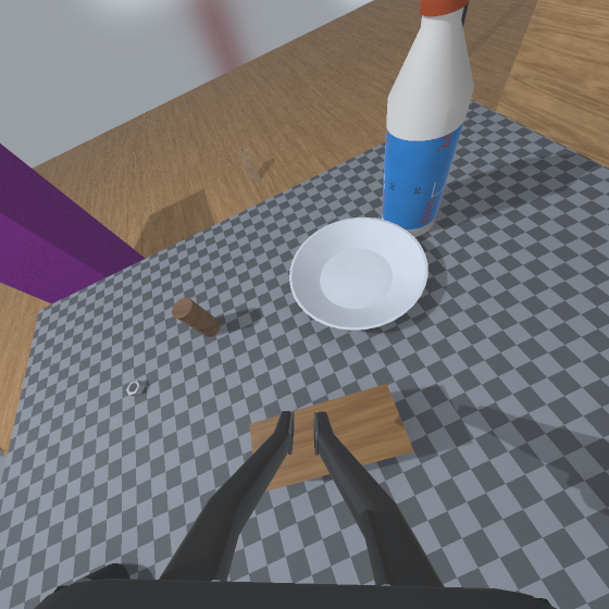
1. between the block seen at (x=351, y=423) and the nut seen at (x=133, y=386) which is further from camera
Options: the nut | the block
the nut
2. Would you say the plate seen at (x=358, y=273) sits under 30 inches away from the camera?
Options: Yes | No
Yes
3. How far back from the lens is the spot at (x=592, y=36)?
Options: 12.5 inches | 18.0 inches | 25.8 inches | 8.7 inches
12.5 inches
